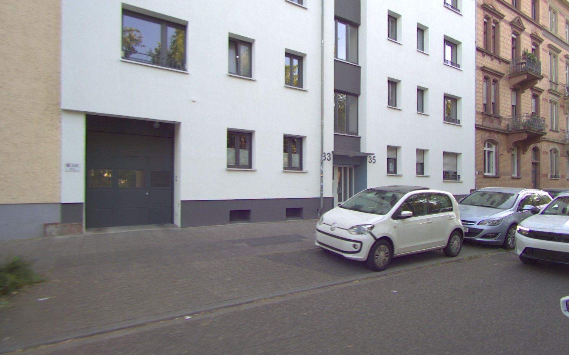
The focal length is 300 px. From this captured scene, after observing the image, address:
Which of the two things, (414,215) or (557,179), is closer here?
(414,215)

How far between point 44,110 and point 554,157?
1265 inches

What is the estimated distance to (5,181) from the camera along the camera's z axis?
689 centimetres

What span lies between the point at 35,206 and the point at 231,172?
499 cm

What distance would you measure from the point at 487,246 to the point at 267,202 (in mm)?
6442

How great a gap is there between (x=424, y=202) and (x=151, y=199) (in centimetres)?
781

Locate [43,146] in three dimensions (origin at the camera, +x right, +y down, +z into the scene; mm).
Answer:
(-5826, -730, 7252)

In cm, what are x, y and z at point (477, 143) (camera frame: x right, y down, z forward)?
(1157, -194, 1784)

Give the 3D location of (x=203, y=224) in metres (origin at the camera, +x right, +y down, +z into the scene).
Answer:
(-2.48, 1.39, 9.14)

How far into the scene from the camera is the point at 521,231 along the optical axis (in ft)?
18.5

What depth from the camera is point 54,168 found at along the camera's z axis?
737 centimetres

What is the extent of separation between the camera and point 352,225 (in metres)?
5.61

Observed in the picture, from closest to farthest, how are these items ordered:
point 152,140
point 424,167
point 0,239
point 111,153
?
point 0,239 → point 111,153 → point 152,140 → point 424,167

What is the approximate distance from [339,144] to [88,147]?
886 cm

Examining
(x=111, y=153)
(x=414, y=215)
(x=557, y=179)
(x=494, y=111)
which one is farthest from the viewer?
(x=557, y=179)

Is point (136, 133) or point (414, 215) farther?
point (136, 133)

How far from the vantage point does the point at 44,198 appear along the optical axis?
7266mm

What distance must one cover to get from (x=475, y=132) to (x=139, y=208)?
60.1ft

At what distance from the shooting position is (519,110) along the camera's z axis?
68.0 feet

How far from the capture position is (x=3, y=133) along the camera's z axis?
6.90 metres

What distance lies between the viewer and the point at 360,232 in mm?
5453

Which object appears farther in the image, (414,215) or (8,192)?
(8,192)

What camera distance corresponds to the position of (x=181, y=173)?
8825 mm
